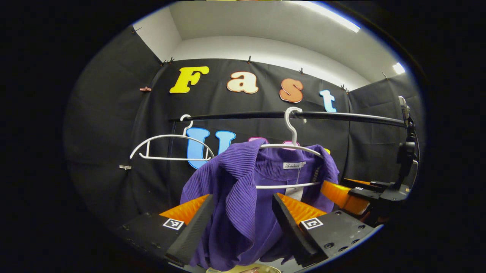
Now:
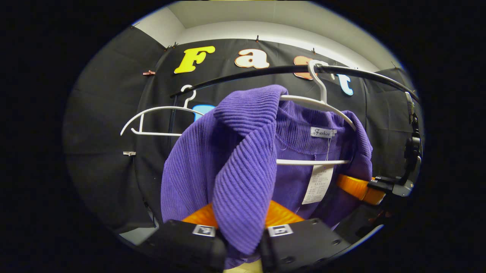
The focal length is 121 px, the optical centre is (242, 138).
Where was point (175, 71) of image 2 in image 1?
[170, 90]
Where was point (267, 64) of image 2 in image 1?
[256, 89]
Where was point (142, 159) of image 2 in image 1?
[138, 174]
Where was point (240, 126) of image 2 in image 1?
[235, 174]
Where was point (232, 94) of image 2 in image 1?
[229, 149]
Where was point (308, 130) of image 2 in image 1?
[281, 165]
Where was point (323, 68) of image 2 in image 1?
[296, 114]
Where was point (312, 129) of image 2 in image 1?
[284, 164]
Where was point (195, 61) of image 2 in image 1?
[190, 82]
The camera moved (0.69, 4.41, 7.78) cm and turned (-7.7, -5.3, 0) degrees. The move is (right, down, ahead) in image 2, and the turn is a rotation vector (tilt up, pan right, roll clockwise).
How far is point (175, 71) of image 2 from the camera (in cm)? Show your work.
Same point in image 1: (170, 90)
Lens distortion: too large to triangulate
Depth ≈ 70.6 cm
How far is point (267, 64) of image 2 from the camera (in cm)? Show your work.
Same point in image 1: (256, 89)
Lens distortion: too large to triangulate
Depth ≈ 66.8 cm
